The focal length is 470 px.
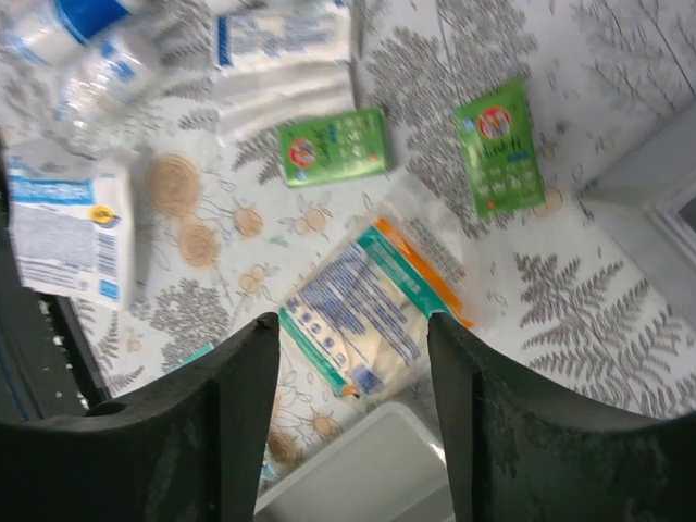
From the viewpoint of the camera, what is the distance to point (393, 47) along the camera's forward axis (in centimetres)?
25.7

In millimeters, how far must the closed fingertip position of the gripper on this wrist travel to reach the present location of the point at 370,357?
132

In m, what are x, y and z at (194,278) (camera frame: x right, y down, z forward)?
(-0.101, 0.012, 0.311)

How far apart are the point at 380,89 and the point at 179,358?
21.9cm

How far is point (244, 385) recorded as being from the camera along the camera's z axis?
4.18 inches

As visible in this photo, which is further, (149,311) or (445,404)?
(149,311)

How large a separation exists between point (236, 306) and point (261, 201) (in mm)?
70

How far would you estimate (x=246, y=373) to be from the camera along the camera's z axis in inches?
4.24

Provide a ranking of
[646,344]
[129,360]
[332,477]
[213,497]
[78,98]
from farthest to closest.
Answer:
[129,360] → [332,477] → [78,98] → [646,344] → [213,497]

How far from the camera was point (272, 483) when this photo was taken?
12.48 inches

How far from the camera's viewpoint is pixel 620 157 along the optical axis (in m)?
0.237

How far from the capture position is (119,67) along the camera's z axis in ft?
0.879

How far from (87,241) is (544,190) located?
280 millimetres

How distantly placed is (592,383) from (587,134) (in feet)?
0.442

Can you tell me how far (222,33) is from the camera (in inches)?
10.64

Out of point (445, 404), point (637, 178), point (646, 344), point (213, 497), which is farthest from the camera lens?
point (646, 344)

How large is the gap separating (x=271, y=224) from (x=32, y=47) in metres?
0.176

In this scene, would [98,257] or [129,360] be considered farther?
[129,360]

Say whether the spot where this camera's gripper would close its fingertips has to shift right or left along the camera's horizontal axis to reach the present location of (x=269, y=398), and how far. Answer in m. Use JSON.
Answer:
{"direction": "left", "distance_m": 0.024}

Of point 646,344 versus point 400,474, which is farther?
point 400,474

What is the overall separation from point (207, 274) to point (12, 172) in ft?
0.459

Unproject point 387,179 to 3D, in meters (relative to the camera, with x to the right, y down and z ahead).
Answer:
(0.023, -0.046, 0.269)

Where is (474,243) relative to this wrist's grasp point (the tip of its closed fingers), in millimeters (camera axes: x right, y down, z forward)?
(69, -30, 113)

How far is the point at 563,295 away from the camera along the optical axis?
9.97 inches

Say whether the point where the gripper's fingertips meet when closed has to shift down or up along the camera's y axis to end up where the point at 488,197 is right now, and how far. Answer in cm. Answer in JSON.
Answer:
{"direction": "up", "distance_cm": 5.2}

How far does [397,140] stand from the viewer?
0.866 ft

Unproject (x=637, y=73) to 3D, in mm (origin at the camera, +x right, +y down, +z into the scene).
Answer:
(143, -93, 229)
